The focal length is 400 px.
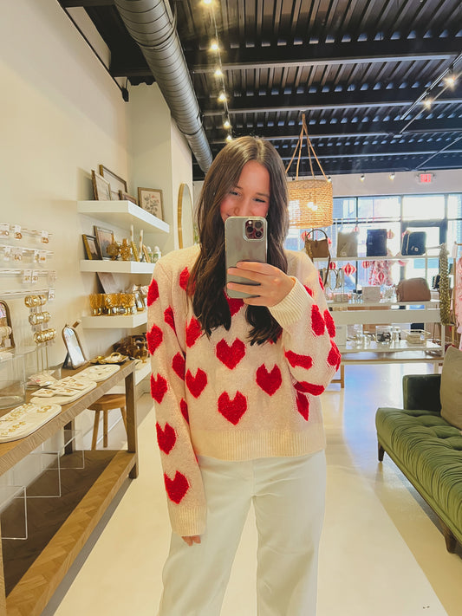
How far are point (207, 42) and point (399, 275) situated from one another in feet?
24.0

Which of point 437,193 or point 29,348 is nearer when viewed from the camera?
point 29,348

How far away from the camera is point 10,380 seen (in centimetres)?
170

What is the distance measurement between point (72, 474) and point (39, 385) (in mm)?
662

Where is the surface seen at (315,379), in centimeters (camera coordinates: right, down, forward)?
(18, 16, 87)

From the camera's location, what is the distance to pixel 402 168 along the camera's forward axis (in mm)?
9086

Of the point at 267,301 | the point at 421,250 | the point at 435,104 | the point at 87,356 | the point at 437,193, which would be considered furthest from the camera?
the point at 437,193

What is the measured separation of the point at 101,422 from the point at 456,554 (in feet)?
9.05

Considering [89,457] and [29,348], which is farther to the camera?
[89,457]

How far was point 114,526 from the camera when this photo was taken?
2.13m

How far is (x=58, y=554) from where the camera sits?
1.60 m

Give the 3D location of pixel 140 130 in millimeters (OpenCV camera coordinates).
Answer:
(-997, -1965, 4461)

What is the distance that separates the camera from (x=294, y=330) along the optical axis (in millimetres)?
847

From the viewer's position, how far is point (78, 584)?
171cm

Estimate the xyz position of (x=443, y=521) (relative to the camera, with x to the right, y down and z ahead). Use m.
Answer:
(0.97, 0.97, 1.84)

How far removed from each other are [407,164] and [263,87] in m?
5.19

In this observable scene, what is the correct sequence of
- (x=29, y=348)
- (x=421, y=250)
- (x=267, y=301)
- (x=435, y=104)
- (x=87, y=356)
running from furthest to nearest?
(x=435, y=104) → (x=421, y=250) → (x=87, y=356) → (x=29, y=348) → (x=267, y=301)

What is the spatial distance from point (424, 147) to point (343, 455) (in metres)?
7.03

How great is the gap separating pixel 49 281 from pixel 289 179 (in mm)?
7054

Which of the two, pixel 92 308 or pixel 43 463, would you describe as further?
pixel 92 308

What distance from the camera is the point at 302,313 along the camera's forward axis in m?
0.84

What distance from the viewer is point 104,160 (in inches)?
141

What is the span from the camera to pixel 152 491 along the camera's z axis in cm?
249
